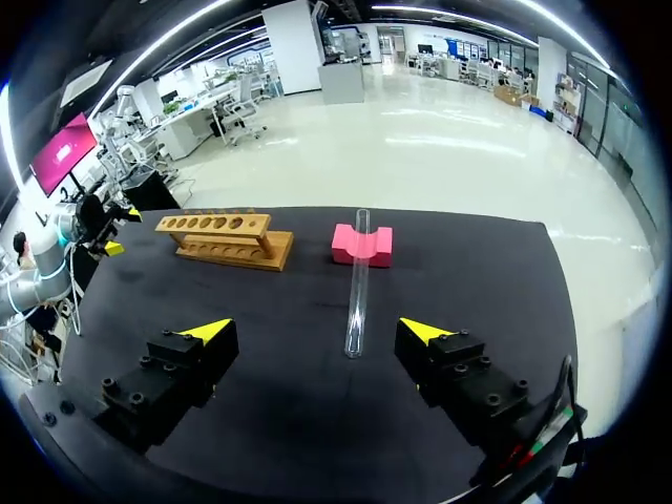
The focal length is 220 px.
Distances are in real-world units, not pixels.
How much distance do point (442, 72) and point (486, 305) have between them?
21.744 ft

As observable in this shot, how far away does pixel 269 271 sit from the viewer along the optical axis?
32.8cm

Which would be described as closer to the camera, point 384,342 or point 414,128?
point 384,342

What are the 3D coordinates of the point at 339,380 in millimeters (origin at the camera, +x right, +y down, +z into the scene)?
(20, 154, 217)

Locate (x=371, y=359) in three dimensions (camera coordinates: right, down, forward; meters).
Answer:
(0.056, 0.132, 0.226)

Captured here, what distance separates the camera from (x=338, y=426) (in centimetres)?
18.1

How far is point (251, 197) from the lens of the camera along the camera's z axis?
6.130 ft

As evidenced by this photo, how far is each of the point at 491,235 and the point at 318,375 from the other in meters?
0.345

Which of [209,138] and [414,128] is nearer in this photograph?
[414,128]

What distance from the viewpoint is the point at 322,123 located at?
2.749 m

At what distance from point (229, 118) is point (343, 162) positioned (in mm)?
1974

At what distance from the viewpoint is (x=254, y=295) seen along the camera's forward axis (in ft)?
1.004

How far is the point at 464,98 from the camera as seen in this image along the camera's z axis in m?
3.101

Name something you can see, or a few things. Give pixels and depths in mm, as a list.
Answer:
- pink block (378, 246): 280 mm

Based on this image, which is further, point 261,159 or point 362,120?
point 362,120

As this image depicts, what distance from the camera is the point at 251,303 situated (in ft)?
0.978

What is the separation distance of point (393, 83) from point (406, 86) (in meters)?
0.345

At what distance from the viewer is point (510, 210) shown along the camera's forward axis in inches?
52.11
